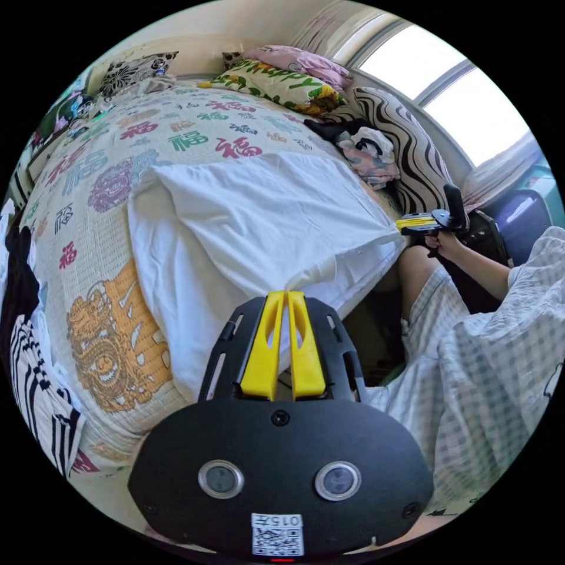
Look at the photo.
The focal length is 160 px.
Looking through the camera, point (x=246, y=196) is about 10.1in away.
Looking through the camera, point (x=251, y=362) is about 2.8in away.
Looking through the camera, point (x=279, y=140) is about 15.4in away.
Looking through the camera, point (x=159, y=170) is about 7.5in away.
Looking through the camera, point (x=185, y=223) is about 8.0in away.
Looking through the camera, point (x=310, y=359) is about 2.8in away.
